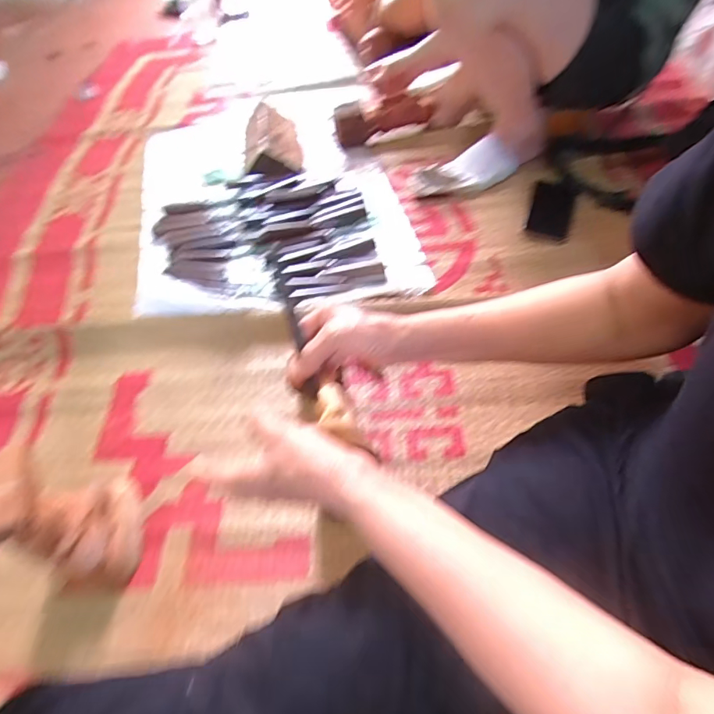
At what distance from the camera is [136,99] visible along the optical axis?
1025 millimetres

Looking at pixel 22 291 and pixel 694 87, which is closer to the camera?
pixel 22 291

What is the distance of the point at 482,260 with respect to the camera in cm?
72.2

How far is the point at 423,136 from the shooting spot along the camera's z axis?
908 millimetres

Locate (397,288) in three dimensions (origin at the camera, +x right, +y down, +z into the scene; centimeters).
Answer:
(6.4, -11.0, 68.2)

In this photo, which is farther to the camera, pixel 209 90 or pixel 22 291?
pixel 209 90

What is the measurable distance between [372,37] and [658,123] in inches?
26.19

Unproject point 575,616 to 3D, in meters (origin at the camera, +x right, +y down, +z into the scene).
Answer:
(0.121, 0.143, 0.252)

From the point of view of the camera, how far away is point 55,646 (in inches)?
18.14

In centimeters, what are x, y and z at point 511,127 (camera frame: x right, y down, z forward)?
(26.0, -38.8, 72.1)

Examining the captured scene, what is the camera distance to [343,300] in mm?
674

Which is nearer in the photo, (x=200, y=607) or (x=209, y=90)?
(x=200, y=607)

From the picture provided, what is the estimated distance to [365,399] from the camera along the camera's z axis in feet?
1.98

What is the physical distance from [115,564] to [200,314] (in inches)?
13.59

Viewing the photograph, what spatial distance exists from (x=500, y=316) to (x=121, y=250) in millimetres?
704

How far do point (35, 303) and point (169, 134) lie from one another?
1.557ft

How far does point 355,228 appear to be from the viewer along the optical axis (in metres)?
0.77

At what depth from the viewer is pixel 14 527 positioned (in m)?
0.38

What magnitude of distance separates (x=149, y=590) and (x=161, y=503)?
9.3cm

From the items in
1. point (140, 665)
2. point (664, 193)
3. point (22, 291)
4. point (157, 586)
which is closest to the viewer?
point (664, 193)

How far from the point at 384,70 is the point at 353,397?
2.244ft

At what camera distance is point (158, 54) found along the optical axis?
1135mm

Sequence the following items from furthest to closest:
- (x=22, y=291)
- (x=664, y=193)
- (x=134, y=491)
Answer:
1. (x=22, y=291)
2. (x=134, y=491)
3. (x=664, y=193)
